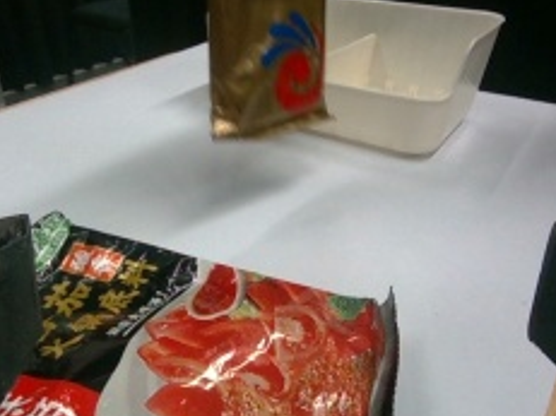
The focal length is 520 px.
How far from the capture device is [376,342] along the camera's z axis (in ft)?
0.69

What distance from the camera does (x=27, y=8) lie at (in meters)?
2.25

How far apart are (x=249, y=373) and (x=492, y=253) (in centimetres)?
19.7

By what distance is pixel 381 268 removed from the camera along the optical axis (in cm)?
30.9

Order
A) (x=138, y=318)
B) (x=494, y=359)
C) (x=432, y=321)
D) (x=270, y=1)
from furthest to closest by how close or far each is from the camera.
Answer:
(x=270, y=1), (x=432, y=321), (x=494, y=359), (x=138, y=318)

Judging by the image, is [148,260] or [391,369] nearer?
[391,369]

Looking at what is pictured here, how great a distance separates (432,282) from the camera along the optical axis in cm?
29.9

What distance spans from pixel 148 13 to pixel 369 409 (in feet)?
5.24

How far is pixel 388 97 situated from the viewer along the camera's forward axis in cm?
41.0

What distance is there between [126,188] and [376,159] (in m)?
0.20

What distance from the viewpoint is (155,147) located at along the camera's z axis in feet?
1.43

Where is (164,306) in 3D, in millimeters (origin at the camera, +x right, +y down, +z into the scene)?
(-52, 45, 234)

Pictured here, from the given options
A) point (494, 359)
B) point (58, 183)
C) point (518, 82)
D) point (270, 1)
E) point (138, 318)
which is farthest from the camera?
point (518, 82)

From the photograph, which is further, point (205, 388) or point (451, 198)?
point (451, 198)

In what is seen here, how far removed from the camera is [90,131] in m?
0.46

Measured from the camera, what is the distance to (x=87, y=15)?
1819 mm

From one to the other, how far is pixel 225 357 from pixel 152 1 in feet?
5.07

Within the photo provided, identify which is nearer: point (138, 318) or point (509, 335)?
point (138, 318)

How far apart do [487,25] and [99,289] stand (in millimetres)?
400

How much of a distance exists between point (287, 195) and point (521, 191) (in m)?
0.17

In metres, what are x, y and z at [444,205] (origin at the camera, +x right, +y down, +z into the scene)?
(0.114, -0.001, 0.372)

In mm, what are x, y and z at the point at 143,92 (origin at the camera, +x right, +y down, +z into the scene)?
(-145, -123, 552)

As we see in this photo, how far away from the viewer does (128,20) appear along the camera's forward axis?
1.68 m
